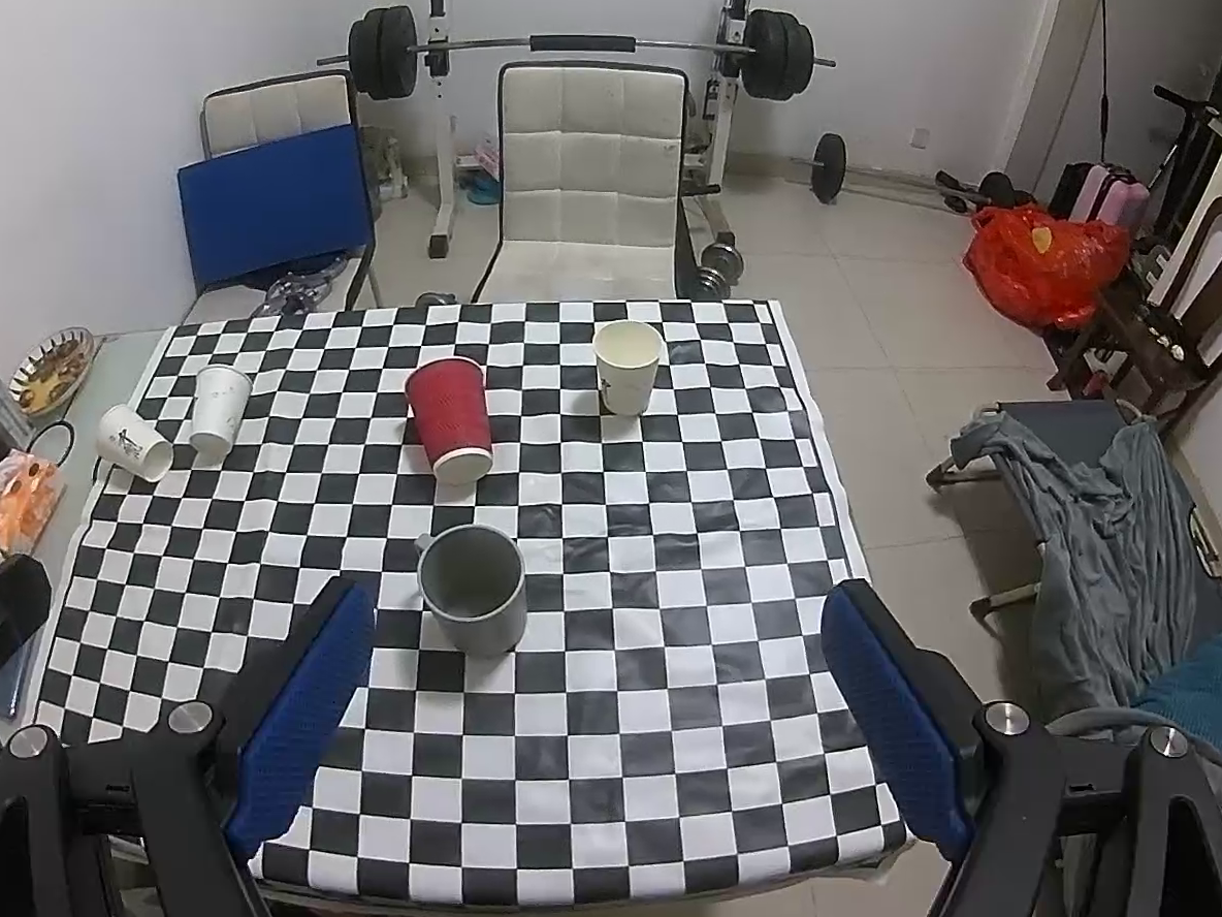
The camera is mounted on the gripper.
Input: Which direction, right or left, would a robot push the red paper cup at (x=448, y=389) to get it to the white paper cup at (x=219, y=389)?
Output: left
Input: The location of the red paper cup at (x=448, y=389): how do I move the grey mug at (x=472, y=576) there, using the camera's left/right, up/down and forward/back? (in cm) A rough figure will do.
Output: left: 4; up: 16; forward: 10
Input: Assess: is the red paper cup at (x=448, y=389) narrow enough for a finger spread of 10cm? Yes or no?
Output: yes
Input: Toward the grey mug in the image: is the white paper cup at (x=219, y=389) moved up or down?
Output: down
